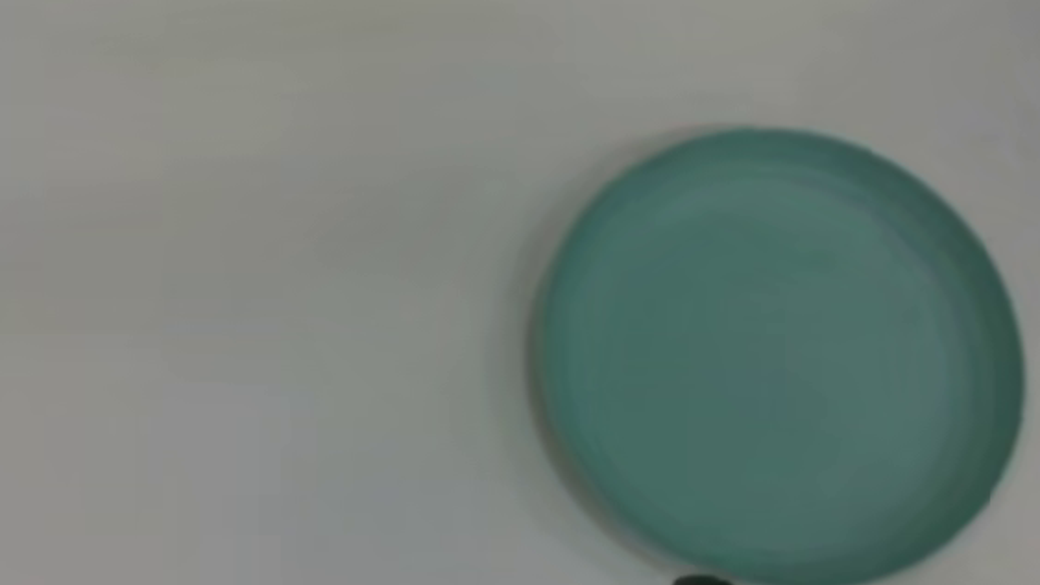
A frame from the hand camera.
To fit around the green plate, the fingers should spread 20.3 centimetres.
